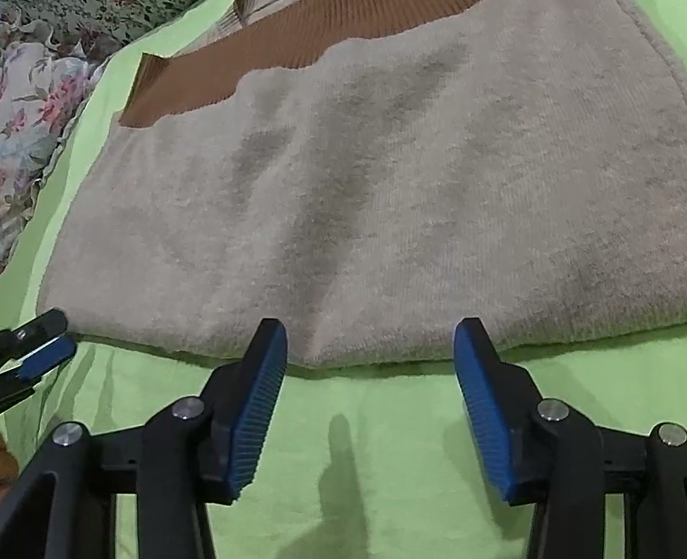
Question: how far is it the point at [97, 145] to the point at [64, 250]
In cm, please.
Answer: roughly 18.4 cm

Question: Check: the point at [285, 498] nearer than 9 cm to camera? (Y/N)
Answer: N.

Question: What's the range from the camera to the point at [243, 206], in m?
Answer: Estimated at 0.225 m.

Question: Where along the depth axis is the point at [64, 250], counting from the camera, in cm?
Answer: Somewhere near 33.7 cm.

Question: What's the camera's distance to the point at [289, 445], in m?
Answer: It's roughly 0.174 m from the lens.

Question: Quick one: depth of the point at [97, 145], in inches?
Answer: That's 17.7 in.

